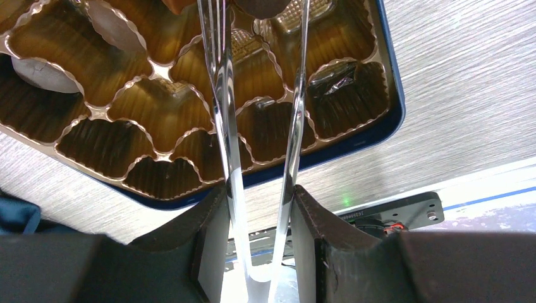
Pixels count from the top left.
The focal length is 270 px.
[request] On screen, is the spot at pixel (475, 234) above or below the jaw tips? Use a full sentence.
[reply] The spot at pixel (475, 234) appears below the jaw tips in the picture.
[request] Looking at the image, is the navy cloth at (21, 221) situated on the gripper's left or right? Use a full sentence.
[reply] To bring the tool in line with the navy cloth at (21, 221), nudge it left.
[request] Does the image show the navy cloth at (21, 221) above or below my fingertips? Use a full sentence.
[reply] In the image, the navy cloth at (21, 221) is below the fingertips.
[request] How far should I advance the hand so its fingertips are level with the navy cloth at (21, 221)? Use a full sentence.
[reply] Depth-wise, along the approach, the navy cloth at (21, 221) lies in front of the fingers by 0.060 m.
